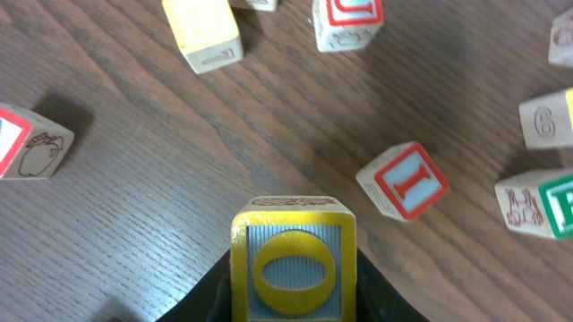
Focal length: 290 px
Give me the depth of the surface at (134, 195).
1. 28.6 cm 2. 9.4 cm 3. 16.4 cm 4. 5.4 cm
3.
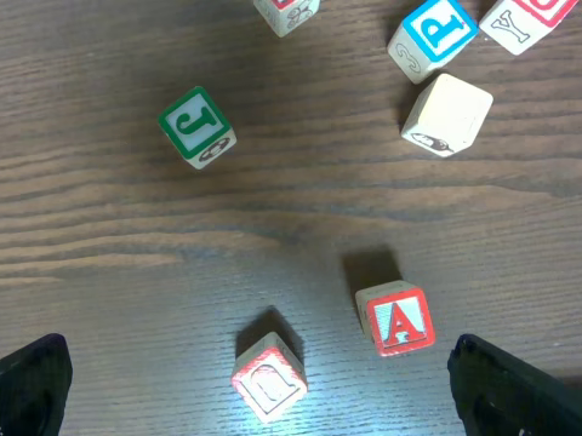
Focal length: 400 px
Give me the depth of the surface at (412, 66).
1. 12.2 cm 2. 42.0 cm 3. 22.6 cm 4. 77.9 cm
3.
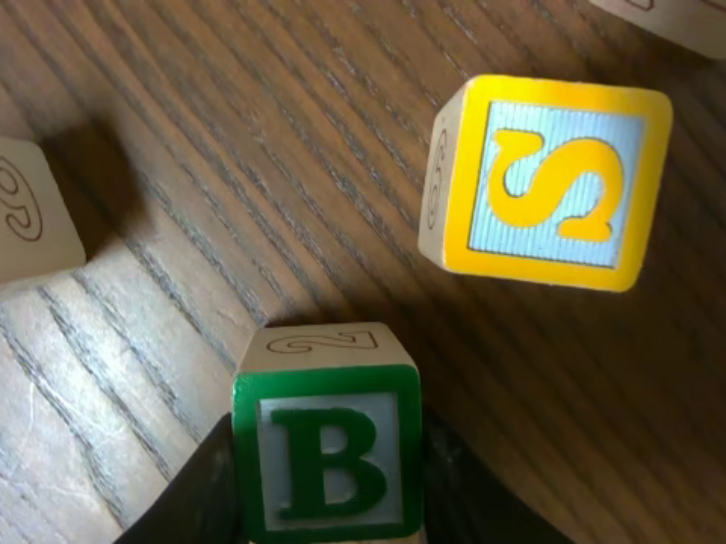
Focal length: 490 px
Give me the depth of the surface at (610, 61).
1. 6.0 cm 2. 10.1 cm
2.
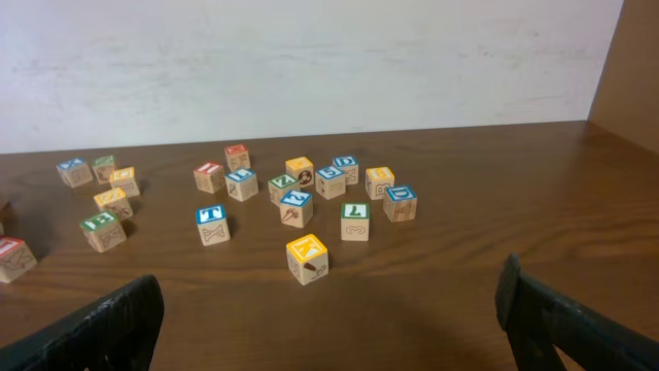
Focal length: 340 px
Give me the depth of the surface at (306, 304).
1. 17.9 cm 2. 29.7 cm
2.
